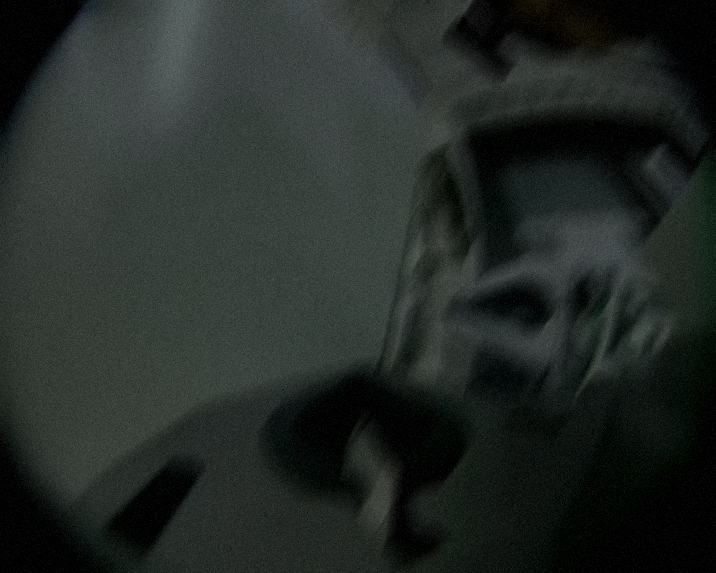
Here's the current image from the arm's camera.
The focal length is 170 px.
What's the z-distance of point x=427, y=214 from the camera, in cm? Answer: Around 21.3 cm
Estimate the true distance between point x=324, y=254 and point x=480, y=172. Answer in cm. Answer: Around 106.1 cm
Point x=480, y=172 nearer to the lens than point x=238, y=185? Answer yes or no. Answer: No
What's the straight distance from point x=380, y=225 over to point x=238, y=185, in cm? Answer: Around 11.6 cm
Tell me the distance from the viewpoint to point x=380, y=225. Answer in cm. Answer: Around 14.9 cm
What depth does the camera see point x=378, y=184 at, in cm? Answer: Around 14.9 cm
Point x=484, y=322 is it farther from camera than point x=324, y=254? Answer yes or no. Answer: Yes
